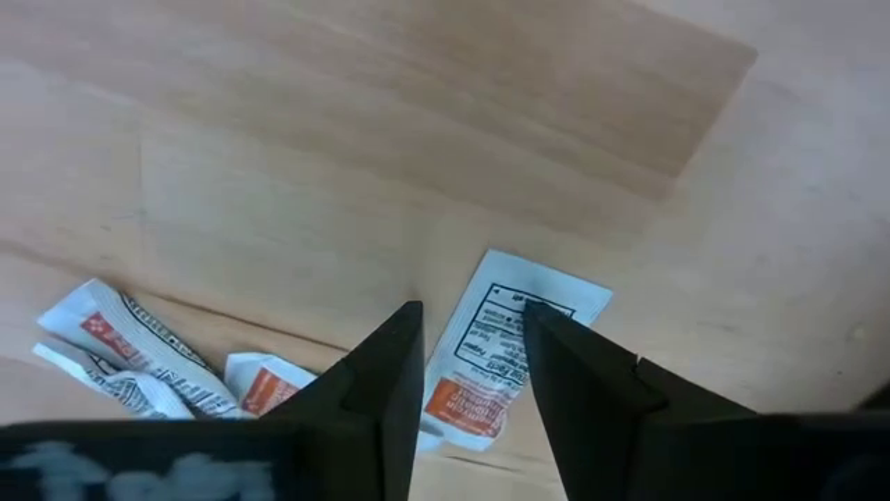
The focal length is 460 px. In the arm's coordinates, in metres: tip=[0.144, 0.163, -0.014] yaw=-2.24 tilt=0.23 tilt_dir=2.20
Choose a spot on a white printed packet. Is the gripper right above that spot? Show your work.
White printed packet: at (477, 368)
Spot straight below the gripper: (486, 320)
Offset right in the picture: about -0.001 m
Offset up in the picture: about -0.016 m
Picture right, in the arm's axes = (cos(yaw), sin(yaw)) = (cos(-2.24), sin(-2.24)) = (-0.620, -0.784)
Picture up, in the arm's axes = (-sin(yaw), cos(yaw)) = (0.784, -0.620)
Move = offset right * picture right + offset up * picture up = -0.001 * (-0.620, -0.784) + (-0.016) * (0.784, -0.620) = (-0.012, 0.011) m
Target = tip + move = (0.144, 0.163) + (-0.012, 0.011) = (0.132, 0.174) m
Length of the move = sqrt((-0.012)^2 + 0.011^2) = 0.016 m
Lined up (within 0.02 m)? 0.016 < 0.02, so yes
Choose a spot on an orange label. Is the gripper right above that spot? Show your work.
Orange label: at (462, 408)
Spot straight below the gripper: (486, 320)
Offset right in the picture: about -0.005 m
Offset up in the picture: about -0.034 m
Picture right, in the arm's axes = (cos(yaw), sin(yaw)) = (cos(-2.24), sin(-2.24)) = (-0.620, -0.784)
Picture up, in the arm's axes = (-sin(yaw), cos(yaw)) = (0.784, -0.620)
Move = offset right * picture right + offset up * picture up = -0.005 * (-0.620, -0.784) + (-0.034) * (0.784, -0.620) = (-0.024, 0.025) m
Target = tip + move = (0.144, 0.163) + (-0.024, 0.025) = (0.120, 0.188) m
Length of the move = sqrt((-0.024)^2 + 0.025^2) = 0.035 m
Lined up (within 0.02 m)? 0.035 >= 0.02, so no
